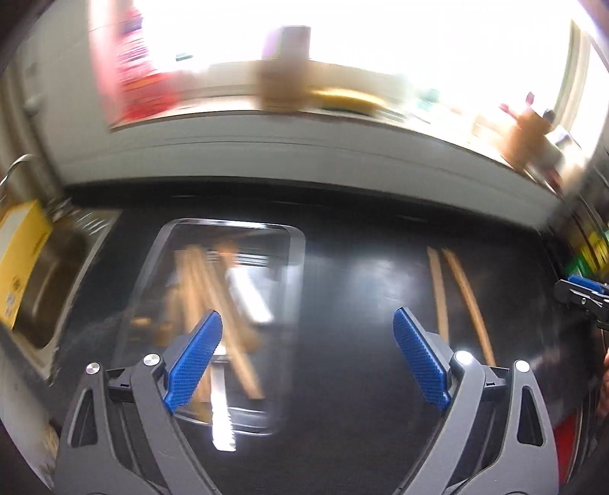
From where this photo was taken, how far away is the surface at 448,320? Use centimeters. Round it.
30cm
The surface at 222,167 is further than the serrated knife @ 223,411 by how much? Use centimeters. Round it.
19cm
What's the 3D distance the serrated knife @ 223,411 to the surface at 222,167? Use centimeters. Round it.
39cm
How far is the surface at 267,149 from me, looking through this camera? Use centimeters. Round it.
37cm
